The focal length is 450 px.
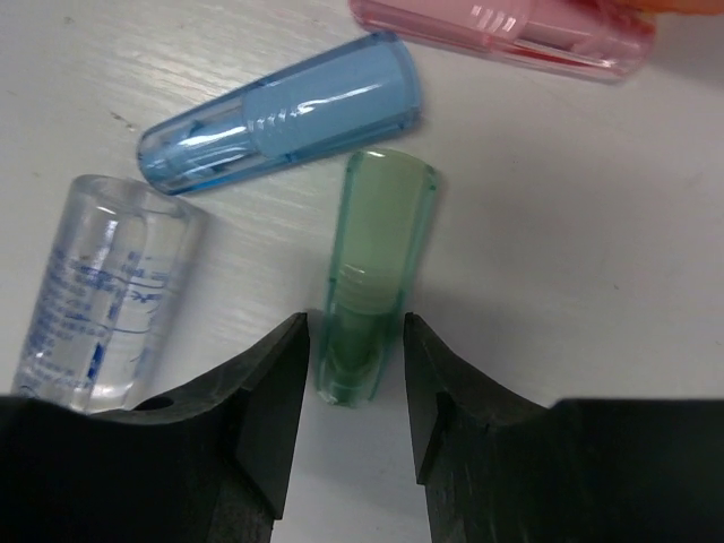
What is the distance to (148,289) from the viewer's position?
0.433 ft

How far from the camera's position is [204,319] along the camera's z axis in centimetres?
15.1

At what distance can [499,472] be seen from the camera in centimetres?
4.7

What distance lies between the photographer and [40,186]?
0.463 feet

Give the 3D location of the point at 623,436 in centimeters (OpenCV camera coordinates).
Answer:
(1.8, 1.2, 3.2)

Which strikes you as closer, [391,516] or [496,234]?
[496,234]

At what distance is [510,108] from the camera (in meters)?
0.132

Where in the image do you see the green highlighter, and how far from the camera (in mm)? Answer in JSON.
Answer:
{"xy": [379, 226], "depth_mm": 129}

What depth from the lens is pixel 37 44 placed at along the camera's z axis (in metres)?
0.131

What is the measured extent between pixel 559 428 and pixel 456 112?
11.6cm

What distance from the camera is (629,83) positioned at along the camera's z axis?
130mm

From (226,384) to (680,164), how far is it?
143mm

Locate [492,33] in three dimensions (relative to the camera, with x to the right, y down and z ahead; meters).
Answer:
(0.033, -0.065, 0.121)

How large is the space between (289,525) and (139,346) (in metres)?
0.090

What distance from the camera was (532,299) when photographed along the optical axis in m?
0.146

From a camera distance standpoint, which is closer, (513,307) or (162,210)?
(162,210)

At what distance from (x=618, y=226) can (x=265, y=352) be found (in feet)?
0.374

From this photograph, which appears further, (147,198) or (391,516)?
(391,516)
